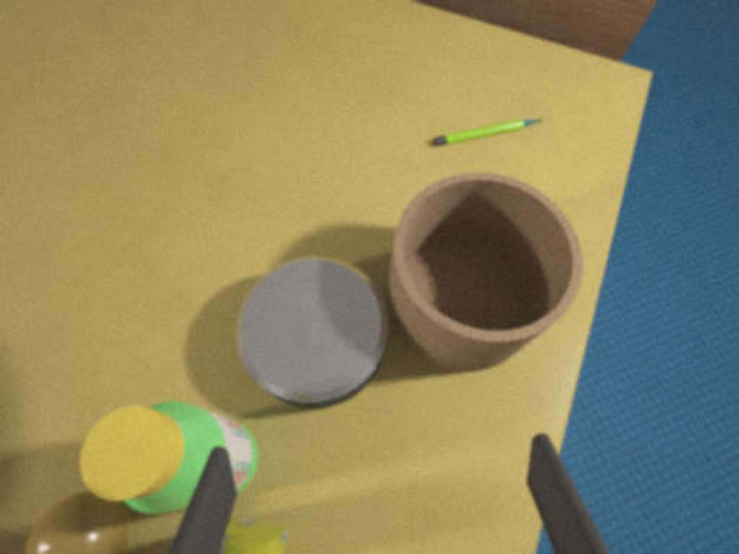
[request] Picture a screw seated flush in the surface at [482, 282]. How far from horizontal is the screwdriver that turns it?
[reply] 90 deg
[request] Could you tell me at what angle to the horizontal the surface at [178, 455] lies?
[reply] 89 deg
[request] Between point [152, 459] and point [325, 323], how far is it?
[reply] 11.4 cm
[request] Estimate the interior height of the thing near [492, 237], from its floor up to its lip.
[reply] 6.7 cm
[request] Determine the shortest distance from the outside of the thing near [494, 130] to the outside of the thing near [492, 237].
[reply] 7.4 cm
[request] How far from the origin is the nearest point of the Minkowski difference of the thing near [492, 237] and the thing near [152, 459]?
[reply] 10.4 cm
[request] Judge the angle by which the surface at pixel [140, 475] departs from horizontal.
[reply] 0 deg
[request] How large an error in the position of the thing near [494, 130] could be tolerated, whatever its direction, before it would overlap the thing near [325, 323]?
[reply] 12.6 cm
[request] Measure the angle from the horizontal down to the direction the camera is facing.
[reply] 67 deg
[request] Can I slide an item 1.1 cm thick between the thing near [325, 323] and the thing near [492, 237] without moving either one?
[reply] No
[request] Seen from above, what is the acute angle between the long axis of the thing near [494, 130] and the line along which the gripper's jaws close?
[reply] 13 deg
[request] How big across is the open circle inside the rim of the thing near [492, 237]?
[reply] 8.5 cm
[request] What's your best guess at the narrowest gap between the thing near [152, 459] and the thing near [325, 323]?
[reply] 2.3 cm
